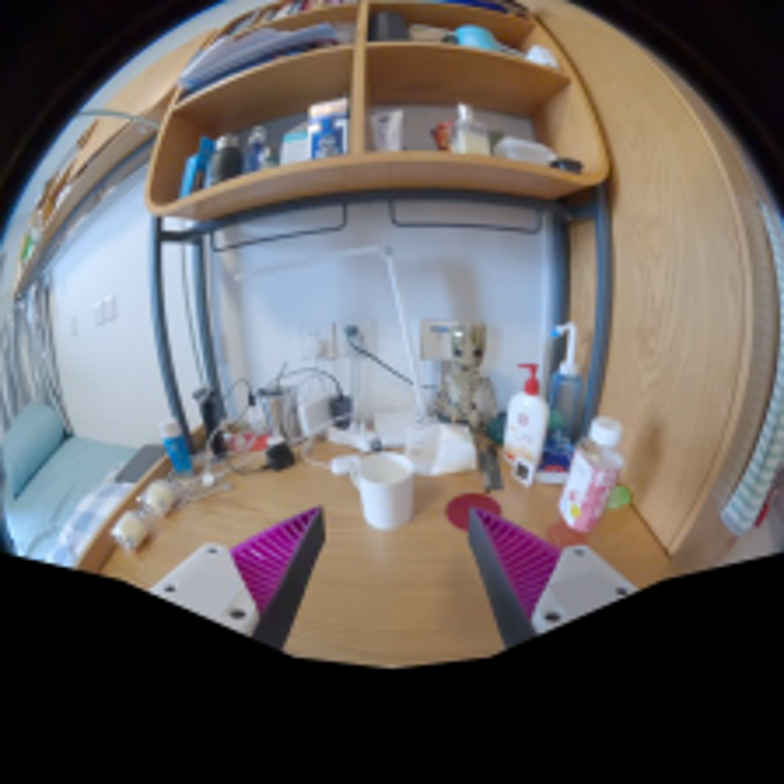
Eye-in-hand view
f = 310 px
Query: Can I get the width of the white cup? A rough figure will do. Spell it out.
Result: Sixty-four millimetres.
Query: Could you estimate how far the pump bottle is from the camera? A rough figure will do. Spell it out.
Result: Four hundred eighty-one millimetres.
Query: Calculate the distance from the wooden shelf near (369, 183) to the white cup near (383, 488). A rough figure will do. Spell it out.
Result: Four hundred seventy-one millimetres.
Query: hey which is further back, the white container or the worktop
Result: The white container.
